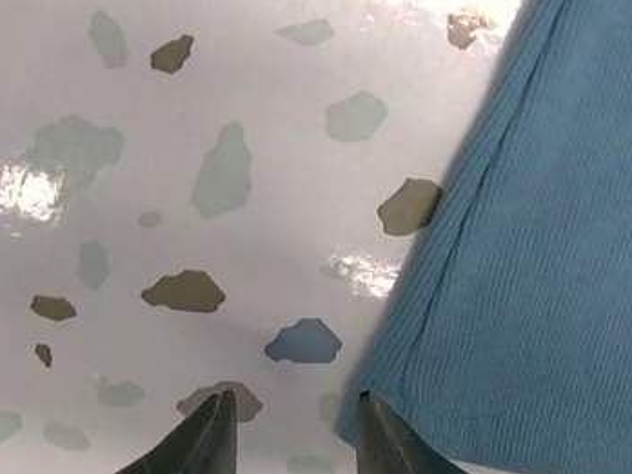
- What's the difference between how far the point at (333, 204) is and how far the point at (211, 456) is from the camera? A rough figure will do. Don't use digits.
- six centimetres
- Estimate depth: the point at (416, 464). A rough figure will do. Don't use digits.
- ten centimetres
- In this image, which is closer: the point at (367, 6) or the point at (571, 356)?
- the point at (367, 6)
